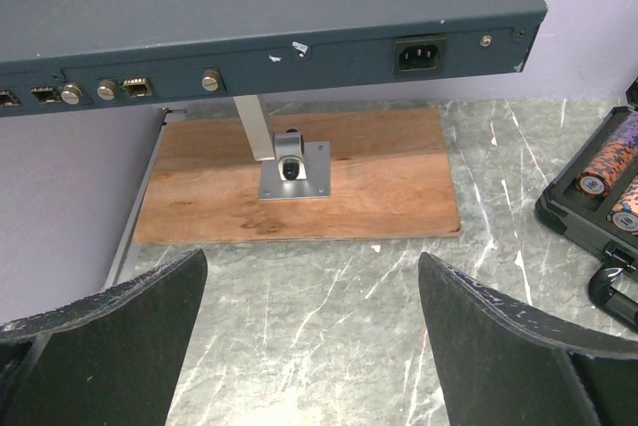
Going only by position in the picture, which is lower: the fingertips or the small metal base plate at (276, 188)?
In the picture, the fingertips appear lower than the small metal base plate at (276, 188).
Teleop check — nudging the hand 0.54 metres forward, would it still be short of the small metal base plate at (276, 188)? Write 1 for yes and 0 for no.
0
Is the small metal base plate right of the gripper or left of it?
That's left.
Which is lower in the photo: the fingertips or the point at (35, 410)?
The point at (35, 410) is lower in the photo.
